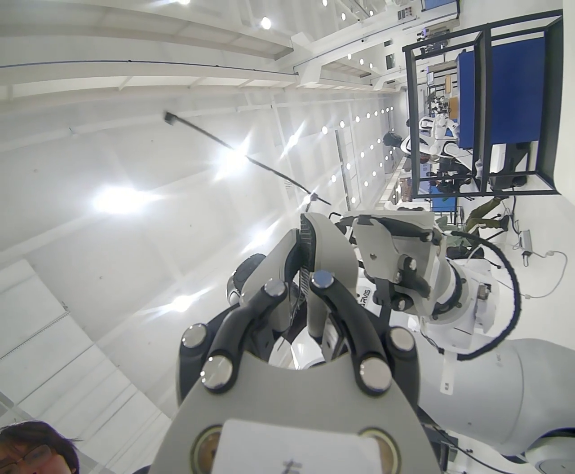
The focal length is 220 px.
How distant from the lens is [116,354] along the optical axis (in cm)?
385.9

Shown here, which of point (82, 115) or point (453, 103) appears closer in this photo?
point (453, 103)

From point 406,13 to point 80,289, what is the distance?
897.7cm

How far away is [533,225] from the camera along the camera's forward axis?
1.952 m

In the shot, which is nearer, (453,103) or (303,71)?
(453,103)

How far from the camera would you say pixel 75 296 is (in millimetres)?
3360

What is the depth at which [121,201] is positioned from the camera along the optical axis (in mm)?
3795

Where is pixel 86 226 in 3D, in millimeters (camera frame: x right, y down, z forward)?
(-3725, -18, 3431)

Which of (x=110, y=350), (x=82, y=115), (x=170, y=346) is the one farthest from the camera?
(x=170, y=346)

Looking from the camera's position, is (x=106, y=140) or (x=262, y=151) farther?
(x=262, y=151)

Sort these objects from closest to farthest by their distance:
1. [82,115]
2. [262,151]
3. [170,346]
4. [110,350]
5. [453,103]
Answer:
1. [453,103]
2. [82,115]
3. [110,350]
4. [170,346]
5. [262,151]

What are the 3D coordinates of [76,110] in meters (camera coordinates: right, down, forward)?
(-3.696, -1.933, 3.131)

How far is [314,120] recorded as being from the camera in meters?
6.908

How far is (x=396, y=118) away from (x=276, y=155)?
5605 mm

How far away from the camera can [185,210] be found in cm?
464.7

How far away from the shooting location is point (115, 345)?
3.849 m

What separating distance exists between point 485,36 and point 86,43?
519.4cm

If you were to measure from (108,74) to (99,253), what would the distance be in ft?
9.797

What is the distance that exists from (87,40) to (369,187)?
8.259 meters

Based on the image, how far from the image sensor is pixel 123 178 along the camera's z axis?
3784mm

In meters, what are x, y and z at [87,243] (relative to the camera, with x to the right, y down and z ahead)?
(-3.732, 0.274, 3.461)

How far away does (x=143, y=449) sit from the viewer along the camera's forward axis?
3582mm

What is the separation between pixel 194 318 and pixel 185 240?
74.84 inches
